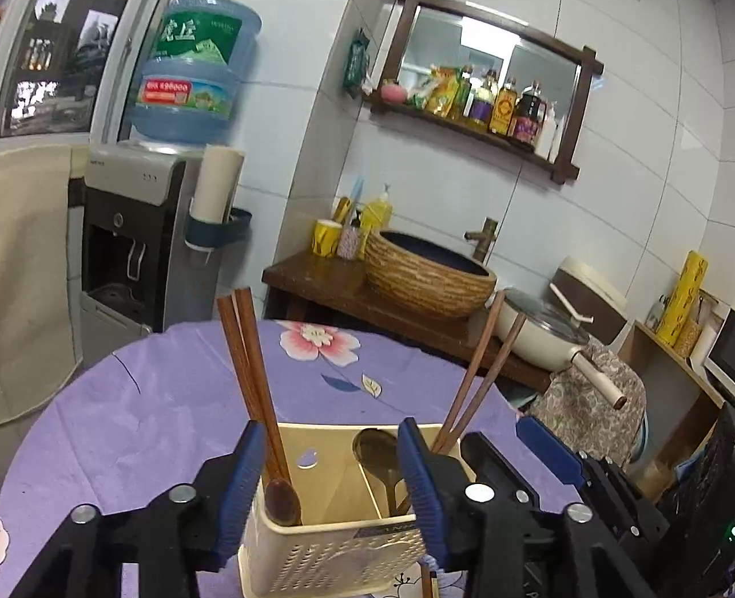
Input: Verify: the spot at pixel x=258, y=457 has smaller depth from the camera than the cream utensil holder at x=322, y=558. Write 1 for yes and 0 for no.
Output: 1
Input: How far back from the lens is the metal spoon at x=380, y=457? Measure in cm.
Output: 21.6 cm
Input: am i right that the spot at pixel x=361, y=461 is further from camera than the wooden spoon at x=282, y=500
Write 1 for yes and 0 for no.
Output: 1
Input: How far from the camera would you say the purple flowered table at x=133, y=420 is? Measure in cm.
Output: 30.4 cm
